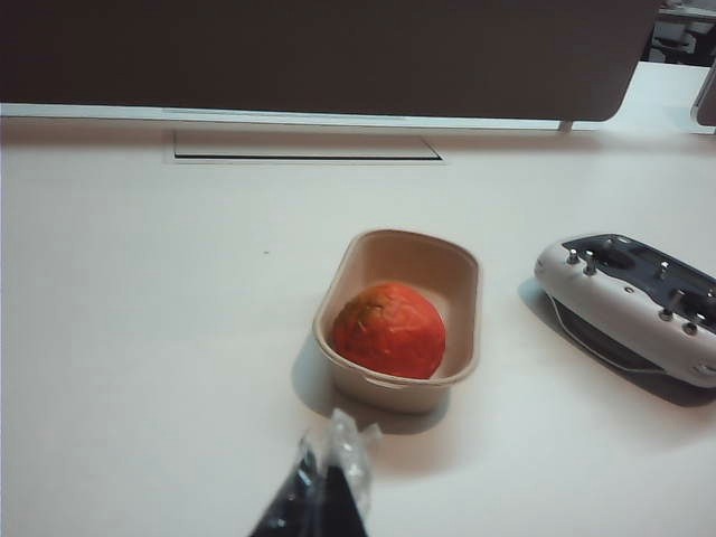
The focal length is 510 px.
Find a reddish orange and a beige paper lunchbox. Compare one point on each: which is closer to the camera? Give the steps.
Reddish orange: pixel (388, 330), depth ≈ 31.5 cm
Beige paper lunchbox: pixel (433, 265), depth ≈ 45.9 cm
Depths: 31.5 < 45.9
Answer: reddish orange
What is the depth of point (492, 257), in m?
0.54
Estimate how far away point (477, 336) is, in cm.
35.2
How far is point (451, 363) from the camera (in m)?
0.37
